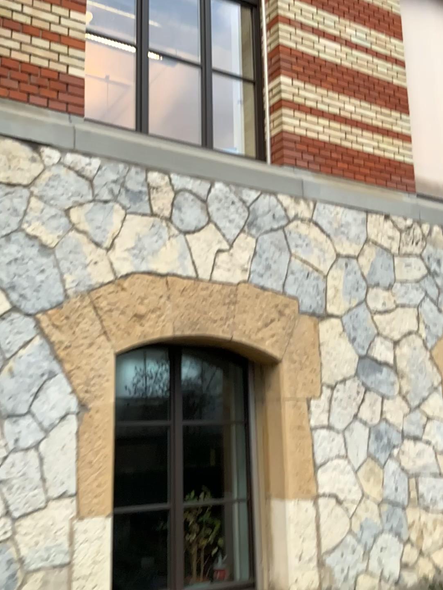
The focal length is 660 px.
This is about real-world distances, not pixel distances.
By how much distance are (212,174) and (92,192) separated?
0.98 m

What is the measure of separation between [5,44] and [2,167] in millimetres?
879

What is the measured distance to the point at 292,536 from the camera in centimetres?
466

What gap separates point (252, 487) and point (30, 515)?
1789 mm

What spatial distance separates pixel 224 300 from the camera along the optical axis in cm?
465

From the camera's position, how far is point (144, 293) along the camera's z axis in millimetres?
4321

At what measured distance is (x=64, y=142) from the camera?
424 centimetres

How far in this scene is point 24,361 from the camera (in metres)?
3.82

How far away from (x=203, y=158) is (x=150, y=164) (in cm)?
45

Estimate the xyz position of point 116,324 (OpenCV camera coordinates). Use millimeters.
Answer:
(-666, 189, 4181)

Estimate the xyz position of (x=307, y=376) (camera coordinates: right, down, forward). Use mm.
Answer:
(637, 606, 4923)

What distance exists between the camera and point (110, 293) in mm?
4190

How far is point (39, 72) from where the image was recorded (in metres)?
4.32

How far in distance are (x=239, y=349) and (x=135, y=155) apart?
1558 mm

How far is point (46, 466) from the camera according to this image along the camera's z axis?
3772 millimetres

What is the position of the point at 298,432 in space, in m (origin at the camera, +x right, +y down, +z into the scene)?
(0.55, 0.99, 4.79)

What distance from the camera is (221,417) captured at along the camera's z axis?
4980 mm
